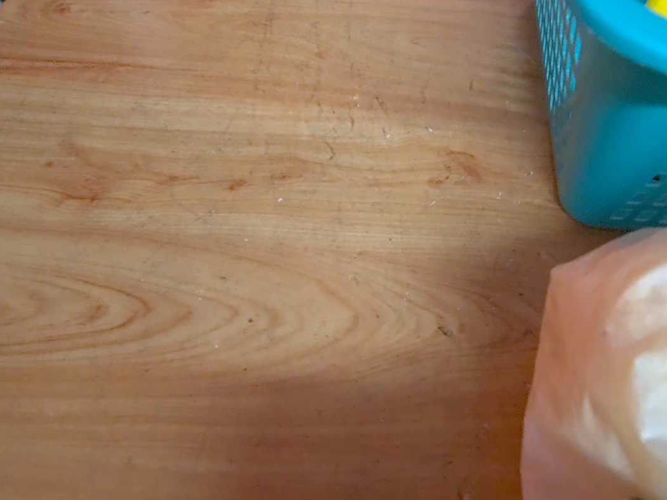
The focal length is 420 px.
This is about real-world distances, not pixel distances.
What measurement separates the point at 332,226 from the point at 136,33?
7.25 inches

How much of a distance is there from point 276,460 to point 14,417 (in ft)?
0.318

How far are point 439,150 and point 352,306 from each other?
93mm

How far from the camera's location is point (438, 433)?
14.8cm

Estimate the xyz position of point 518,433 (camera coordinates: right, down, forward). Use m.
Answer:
(0.069, 0.063, 0.143)

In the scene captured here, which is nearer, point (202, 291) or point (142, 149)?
point (202, 291)

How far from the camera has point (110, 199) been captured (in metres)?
0.223

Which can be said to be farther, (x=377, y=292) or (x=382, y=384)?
(x=377, y=292)

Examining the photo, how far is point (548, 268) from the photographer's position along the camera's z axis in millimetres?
176

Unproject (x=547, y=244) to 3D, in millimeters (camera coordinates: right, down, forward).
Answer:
(99, -2, 182)

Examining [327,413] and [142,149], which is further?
[142,149]

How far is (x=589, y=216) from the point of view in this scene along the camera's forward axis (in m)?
0.172

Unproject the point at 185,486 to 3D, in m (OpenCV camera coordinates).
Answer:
(-0.049, 0.076, 0.151)

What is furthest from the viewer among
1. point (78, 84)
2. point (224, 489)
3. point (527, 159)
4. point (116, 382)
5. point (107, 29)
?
point (107, 29)

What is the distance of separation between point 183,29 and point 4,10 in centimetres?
11.2

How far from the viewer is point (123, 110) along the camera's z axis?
25.5 cm

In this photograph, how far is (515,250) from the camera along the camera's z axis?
0.182 metres

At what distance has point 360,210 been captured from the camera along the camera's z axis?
8.02 inches

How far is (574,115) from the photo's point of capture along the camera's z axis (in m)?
0.147

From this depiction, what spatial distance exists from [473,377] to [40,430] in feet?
0.519

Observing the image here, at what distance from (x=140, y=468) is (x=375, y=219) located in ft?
0.420

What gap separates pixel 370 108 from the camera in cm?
23.8

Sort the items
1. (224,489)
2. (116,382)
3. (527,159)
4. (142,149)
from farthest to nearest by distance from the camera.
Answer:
(142,149)
(527,159)
(116,382)
(224,489)
